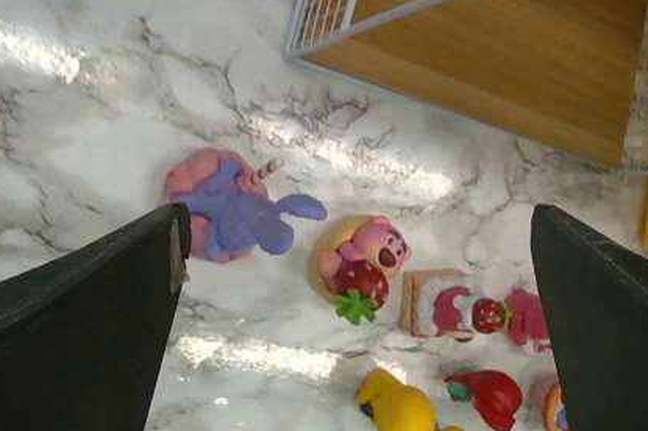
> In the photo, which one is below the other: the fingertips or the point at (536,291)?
The point at (536,291).
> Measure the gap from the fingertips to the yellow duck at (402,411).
26.2 centimeters.
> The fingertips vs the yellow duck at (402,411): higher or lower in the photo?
Higher.
